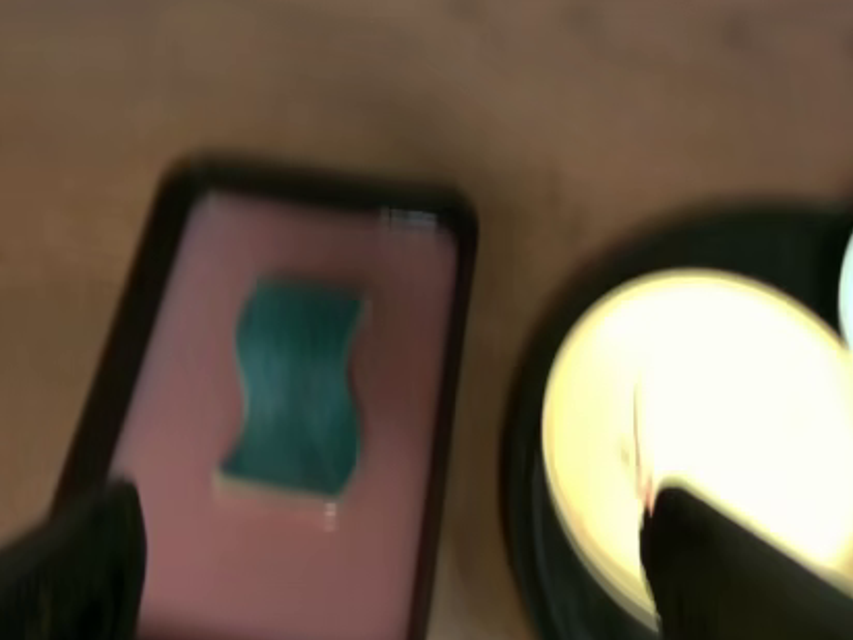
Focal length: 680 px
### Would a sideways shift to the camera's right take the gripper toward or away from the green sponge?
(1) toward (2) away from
(2) away from

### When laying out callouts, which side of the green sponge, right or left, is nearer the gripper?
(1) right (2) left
(1) right

